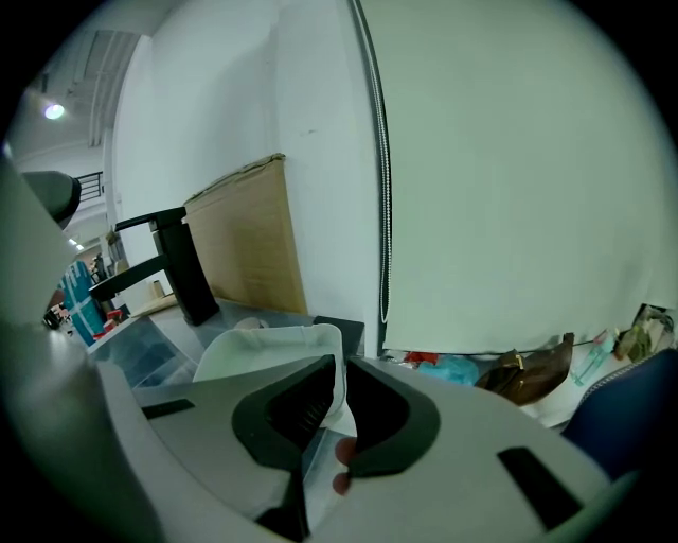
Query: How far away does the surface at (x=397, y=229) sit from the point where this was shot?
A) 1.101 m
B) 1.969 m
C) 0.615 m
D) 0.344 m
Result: D) 0.344 m
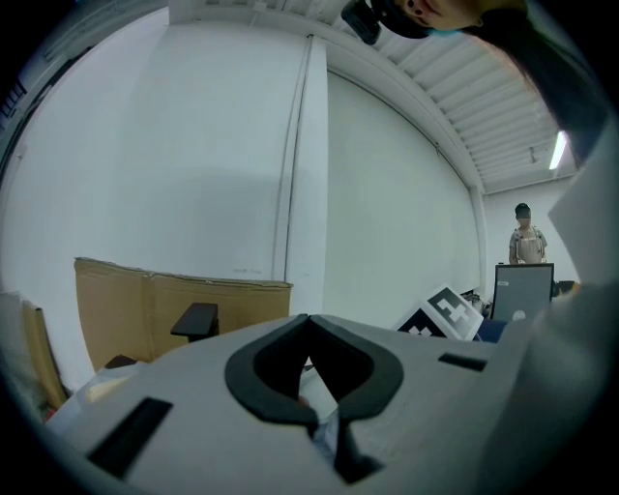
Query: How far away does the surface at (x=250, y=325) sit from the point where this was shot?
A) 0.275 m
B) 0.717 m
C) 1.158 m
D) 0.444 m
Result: A) 0.275 m
